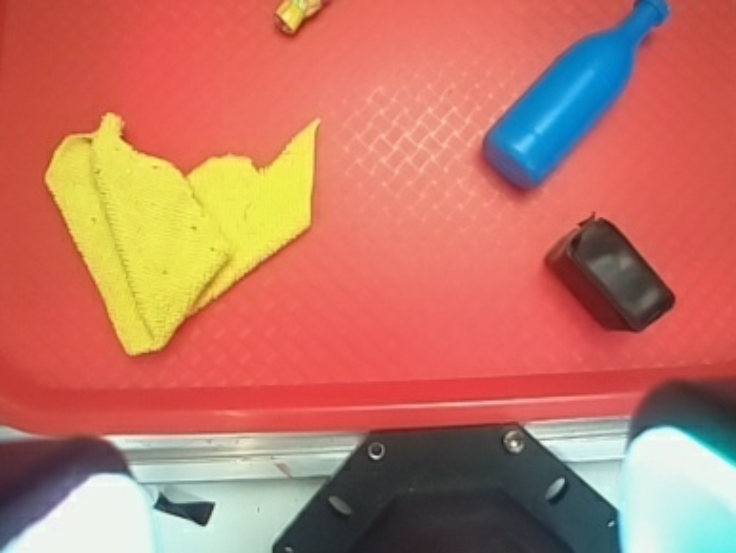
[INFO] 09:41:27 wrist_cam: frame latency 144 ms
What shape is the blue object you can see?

It is shaped like a bottle, with a rounded body that narrows to a thin neck.

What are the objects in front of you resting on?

A red textured tray

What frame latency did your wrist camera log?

The logged frame latency was 144 ms.

I need to know: is the folded yellow cloth at (182, 222) over 20 cm from the camera?

yes

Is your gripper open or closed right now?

Open

What's the camera depth reading for the red tray at (391, 393)?

28.3 cm

Which is closest to the camera between the small black box at (613, 275) and pixel (126, 81)?

the small black box at (613, 275)

